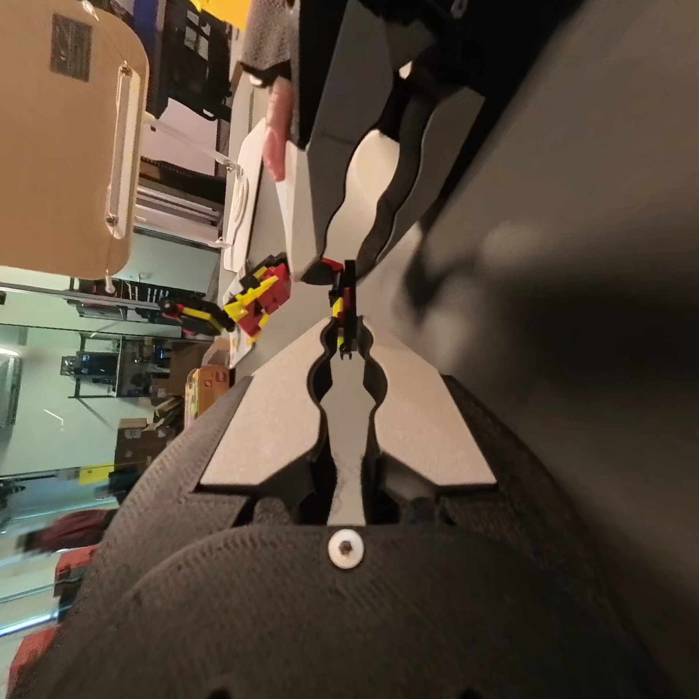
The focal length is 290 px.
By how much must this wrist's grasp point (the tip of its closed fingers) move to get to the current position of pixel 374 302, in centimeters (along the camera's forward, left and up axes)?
(4.3, -1.6, 1.6)

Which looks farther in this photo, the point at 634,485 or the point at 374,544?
the point at 634,485

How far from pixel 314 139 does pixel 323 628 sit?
0.132 m

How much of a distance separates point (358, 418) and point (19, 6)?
630mm

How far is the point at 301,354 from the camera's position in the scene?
105mm

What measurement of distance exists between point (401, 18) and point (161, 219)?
176.66 inches

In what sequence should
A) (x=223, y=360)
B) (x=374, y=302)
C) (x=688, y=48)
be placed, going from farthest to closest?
(x=223, y=360) → (x=374, y=302) → (x=688, y=48)

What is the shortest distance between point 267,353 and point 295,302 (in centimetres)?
8.4

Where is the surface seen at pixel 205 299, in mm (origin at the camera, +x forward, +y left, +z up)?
(4650, 2283, 800)

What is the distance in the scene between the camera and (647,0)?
0.310 ft

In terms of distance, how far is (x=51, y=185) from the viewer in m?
0.373

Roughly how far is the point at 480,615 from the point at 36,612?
627.7 centimetres

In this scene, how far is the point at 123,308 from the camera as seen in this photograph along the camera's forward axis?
4.893 metres

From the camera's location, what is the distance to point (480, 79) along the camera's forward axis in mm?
119

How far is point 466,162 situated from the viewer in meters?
0.145

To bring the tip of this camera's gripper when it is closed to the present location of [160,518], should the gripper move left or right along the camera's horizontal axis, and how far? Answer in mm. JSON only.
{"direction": "left", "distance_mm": 37}

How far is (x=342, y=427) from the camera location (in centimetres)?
21.1

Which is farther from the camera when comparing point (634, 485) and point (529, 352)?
point (529, 352)

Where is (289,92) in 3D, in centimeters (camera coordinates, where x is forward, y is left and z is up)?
(11.5, 2.3, 10.1)

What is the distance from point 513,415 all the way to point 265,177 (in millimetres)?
444

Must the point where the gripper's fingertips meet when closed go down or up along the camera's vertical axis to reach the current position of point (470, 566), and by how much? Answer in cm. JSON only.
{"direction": "down", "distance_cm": 5.1}

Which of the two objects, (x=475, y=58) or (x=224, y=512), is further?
(x=475, y=58)

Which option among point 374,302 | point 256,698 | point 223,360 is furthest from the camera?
point 223,360

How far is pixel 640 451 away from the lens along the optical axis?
8.7 cm

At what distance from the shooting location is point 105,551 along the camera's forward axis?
5.3cm

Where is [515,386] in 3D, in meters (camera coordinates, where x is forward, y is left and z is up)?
(0.117, -0.066, -0.015)

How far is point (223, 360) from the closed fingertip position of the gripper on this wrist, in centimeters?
36.4
